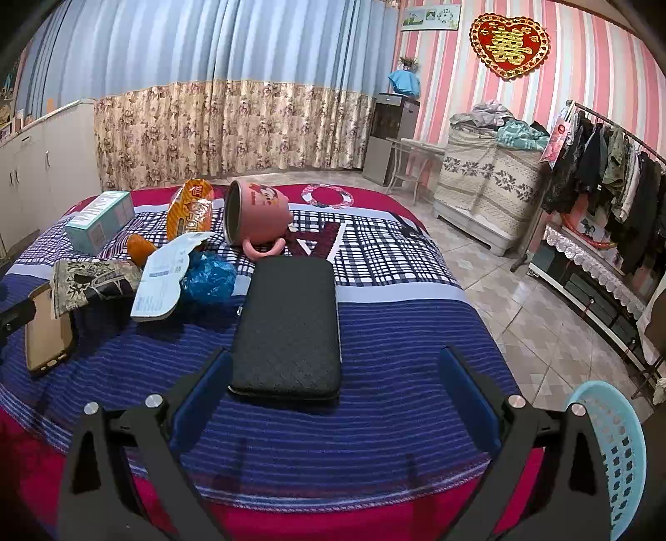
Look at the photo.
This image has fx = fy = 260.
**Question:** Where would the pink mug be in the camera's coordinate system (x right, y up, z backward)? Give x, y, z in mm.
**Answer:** (-85, 64, -268)

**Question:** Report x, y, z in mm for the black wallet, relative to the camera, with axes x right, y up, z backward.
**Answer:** (-36, -40, -195)

